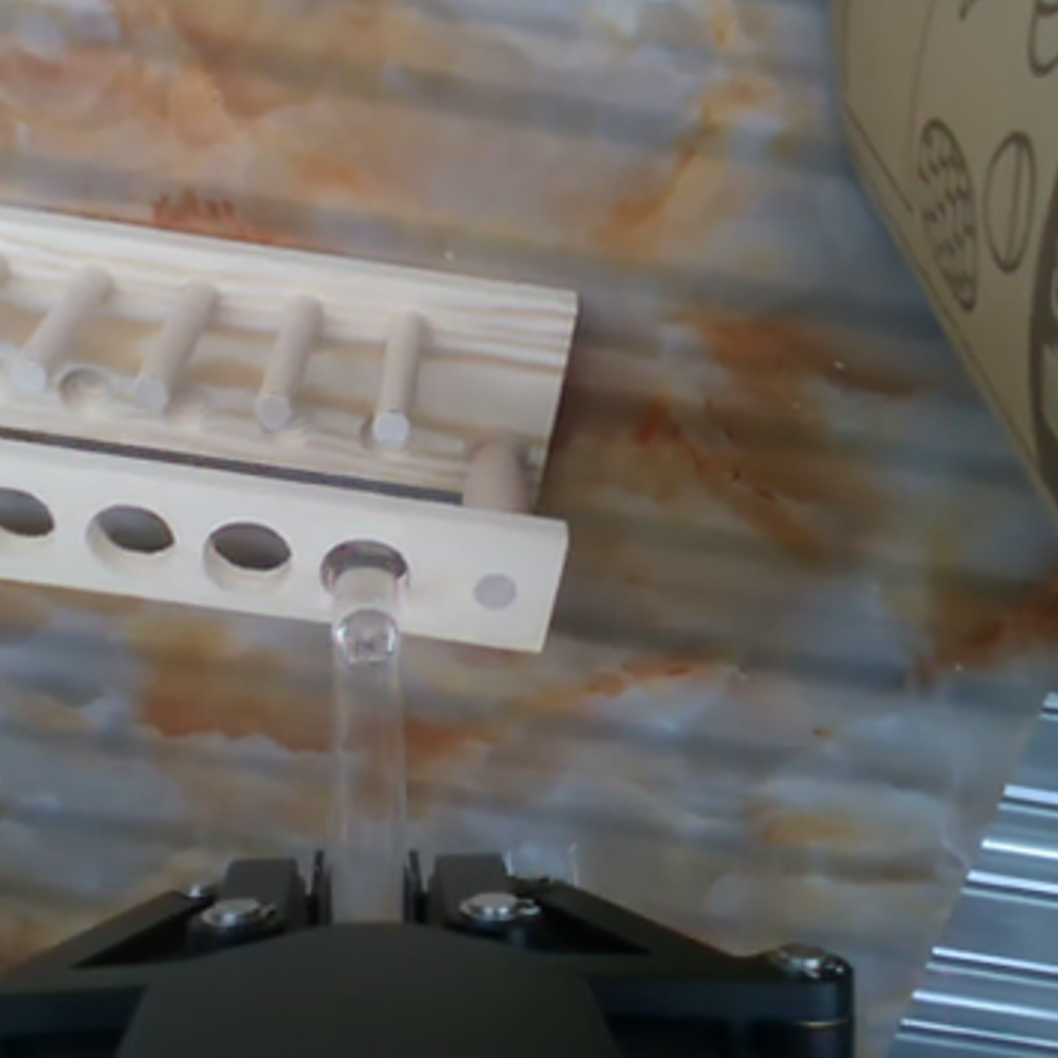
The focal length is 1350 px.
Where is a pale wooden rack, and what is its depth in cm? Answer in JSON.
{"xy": [147, 431], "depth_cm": 39.5}
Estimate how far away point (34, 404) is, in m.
0.392
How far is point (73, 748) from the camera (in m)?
0.476
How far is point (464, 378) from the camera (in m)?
0.380
